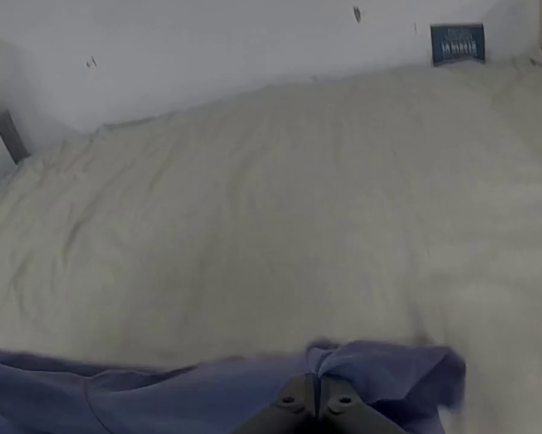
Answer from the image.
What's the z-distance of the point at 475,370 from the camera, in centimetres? Maybe 21.5 cm.
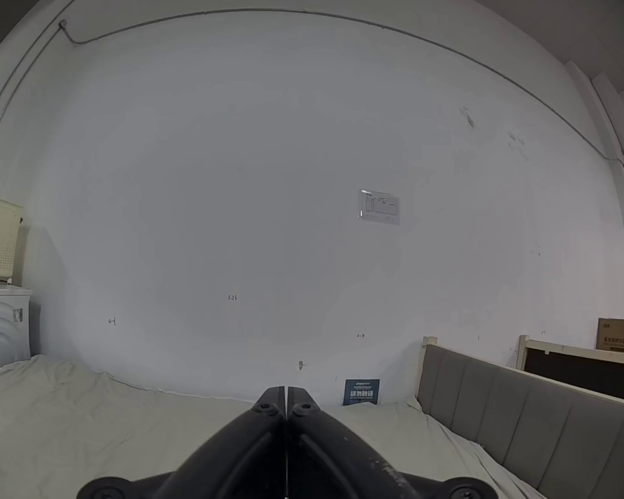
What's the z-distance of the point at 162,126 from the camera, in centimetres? Maybe 122.5 cm.
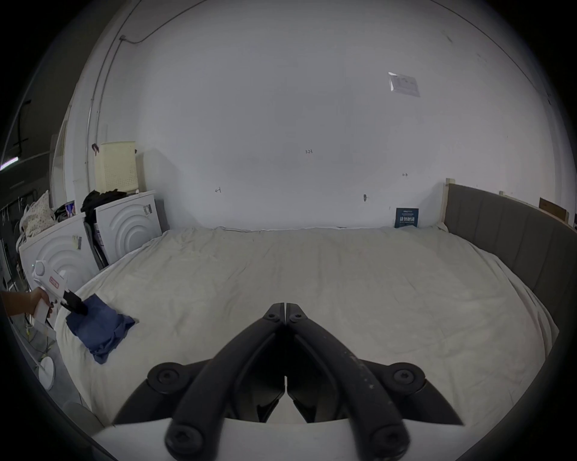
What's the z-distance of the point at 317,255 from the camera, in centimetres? Maybe 67.7 cm.
